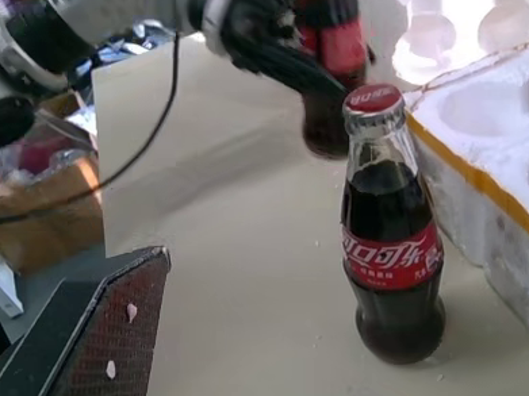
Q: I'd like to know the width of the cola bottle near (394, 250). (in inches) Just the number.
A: 1.9
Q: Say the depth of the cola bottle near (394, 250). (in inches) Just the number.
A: 10.6
